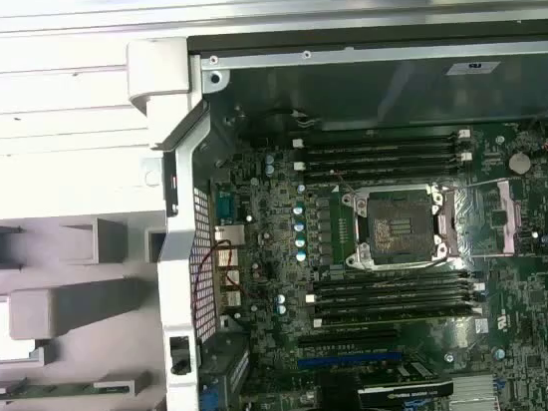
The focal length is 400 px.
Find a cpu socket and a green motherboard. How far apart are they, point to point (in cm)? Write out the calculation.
Cpu socket: at (404, 222), depth ≈ 35.8 cm
Green motherboard: at (386, 253), depth ≈ 35.5 cm
Gap in the image plane ≈ 3.3 cm
Depth gap = 35.8 - 35.5 = 0.3 cm
Straight-line distance = sqrt(gap in the image plane^2 + depth gap^2) = sqrt(3.3^2 + 0.3^2) = 3.3 cm
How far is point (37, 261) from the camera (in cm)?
36.3
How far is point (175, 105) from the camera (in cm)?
21.1
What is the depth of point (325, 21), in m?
0.386
